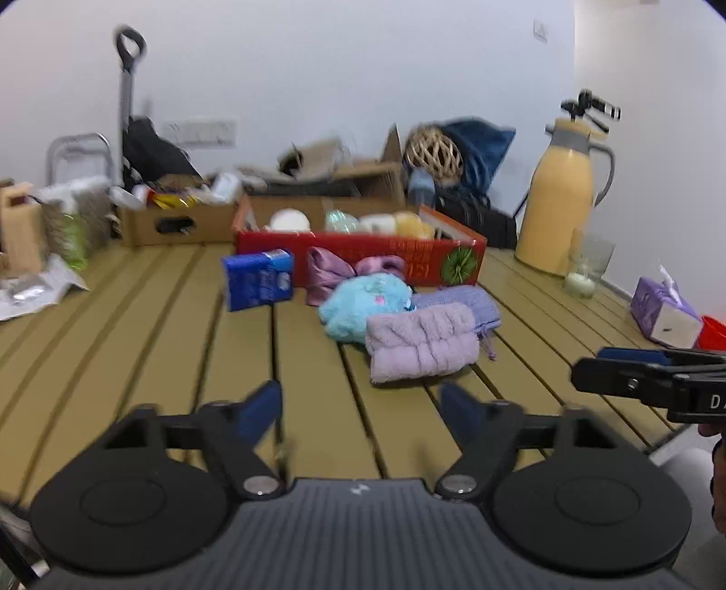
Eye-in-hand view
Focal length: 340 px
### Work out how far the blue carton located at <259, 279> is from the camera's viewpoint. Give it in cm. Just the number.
33.5

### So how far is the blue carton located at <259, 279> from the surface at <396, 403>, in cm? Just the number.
18.7

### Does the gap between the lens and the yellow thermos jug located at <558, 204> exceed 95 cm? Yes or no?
no

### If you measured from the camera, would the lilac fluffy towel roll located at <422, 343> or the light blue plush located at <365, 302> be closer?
lilac fluffy towel roll

